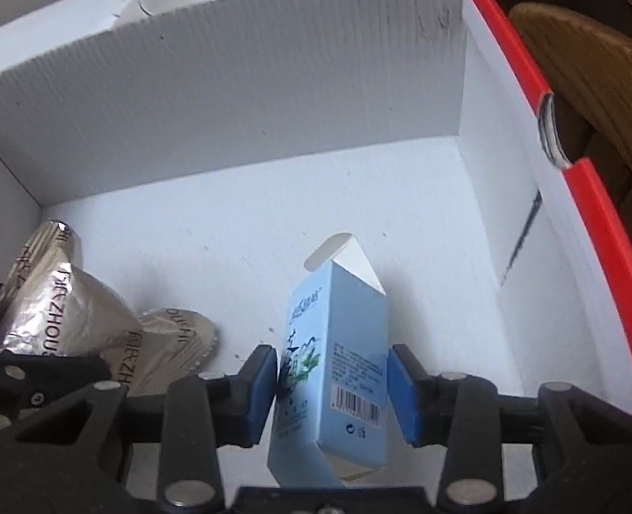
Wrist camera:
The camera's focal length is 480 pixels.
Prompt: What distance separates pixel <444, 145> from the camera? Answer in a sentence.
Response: Pixel <444, 145> sits about 26.1 cm away.

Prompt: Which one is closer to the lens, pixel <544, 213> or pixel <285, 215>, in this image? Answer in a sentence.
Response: The nearer one is pixel <544, 213>.

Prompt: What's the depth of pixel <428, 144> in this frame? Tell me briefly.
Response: Somewhere near 26.3 cm.

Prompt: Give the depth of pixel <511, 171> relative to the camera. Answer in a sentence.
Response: It's 17.5 cm away.

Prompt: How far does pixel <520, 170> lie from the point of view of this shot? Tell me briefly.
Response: Maybe 16.4 cm.

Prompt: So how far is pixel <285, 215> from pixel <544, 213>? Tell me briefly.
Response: About 14.2 cm.

